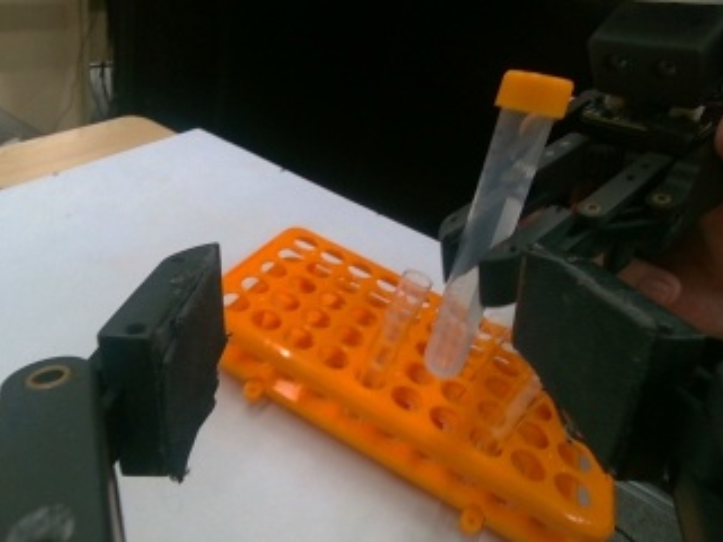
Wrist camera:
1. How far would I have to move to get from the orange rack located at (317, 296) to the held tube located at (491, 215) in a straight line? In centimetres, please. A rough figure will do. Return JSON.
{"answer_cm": 17}
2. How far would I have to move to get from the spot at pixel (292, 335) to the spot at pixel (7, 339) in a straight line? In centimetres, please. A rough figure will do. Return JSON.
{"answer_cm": 17}
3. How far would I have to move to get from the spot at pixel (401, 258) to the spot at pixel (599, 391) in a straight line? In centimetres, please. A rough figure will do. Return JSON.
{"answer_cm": 38}
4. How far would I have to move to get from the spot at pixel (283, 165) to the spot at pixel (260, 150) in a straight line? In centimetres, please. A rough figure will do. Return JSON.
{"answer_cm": 9}
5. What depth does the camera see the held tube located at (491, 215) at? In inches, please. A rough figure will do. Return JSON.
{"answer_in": 7}
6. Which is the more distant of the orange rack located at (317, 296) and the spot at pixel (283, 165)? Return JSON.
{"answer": "spot at pixel (283, 165)"}
